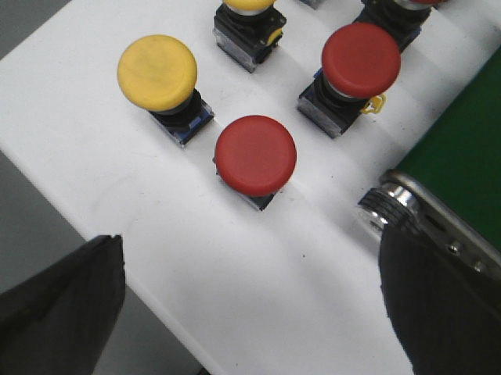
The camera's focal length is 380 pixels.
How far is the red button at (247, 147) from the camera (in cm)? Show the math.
Real span ≈ 3.8 cm
Endpoints: (227, 127), (284, 184)
Span in the image = √((284 - 227)² + (184 - 127)²) = 81 px
Distance = focal length × real span / span in the image = 380 × 3.8 / 81 = 17.8 cm
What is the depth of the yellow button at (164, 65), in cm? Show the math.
Real span ≈ 3.7 cm
Endpoints: (130, 100), (185, 45)
Span in the image = √((185 - 130)² + (100 - 45)²) = 78 px
Distance = focal length × real span / span in the image = 380 × 3.7 / 78 = 18.0 cm
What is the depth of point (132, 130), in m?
0.252
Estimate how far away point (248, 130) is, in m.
0.179
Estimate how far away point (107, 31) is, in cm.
26.5
